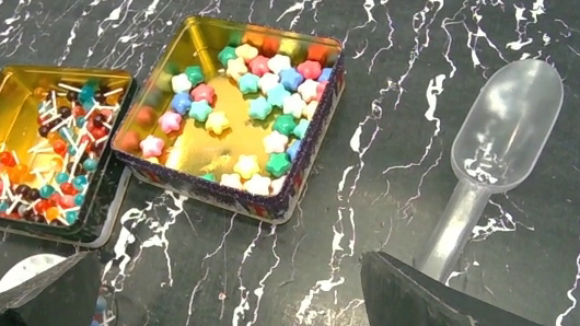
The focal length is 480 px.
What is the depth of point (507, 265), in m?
0.367
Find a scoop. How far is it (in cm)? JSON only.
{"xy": [500, 139], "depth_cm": 37.9}
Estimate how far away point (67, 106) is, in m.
0.523
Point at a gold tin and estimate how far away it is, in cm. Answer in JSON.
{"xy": [201, 152], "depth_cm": 47.0}
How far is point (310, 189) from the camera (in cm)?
43.2
